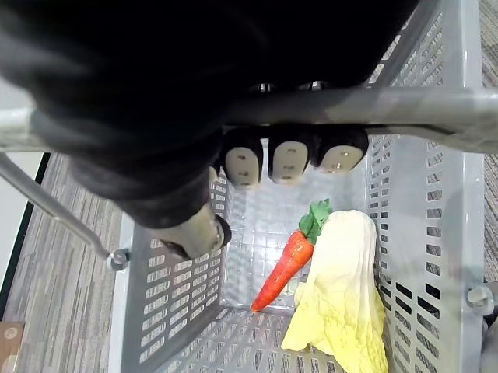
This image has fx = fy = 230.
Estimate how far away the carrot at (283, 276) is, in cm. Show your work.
True span: about 10.5 cm
Edges: (268, 304), (305, 238)
Span in pixels = sqrt((305 - 268)^2 + (304 - 238)^2) = 76 px
Distance = focal length * true span / span in pixels = 230 * 10.5 / 76 = 31.8 cm
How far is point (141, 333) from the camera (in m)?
0.21
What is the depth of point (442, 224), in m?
0.17
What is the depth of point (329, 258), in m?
0.27
